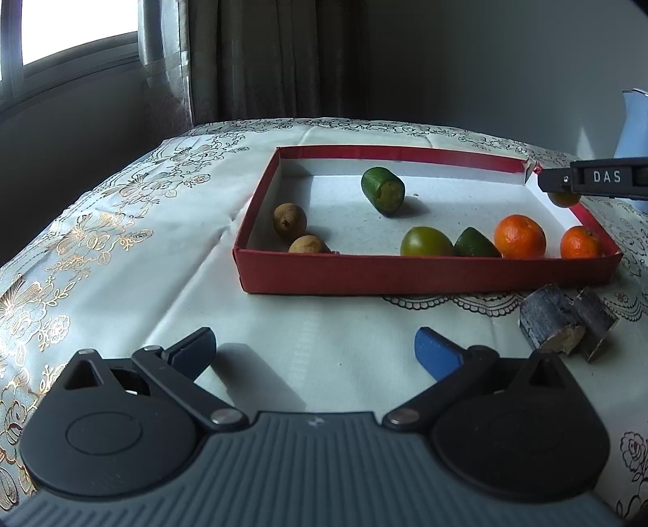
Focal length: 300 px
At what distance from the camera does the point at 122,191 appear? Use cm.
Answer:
33.1
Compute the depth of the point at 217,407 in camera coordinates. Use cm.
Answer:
6.5
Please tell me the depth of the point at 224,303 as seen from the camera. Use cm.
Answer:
18.1
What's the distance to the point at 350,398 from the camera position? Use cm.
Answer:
12.9
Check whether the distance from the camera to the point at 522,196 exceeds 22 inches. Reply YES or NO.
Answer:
NO
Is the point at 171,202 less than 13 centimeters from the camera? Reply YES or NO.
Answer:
NO
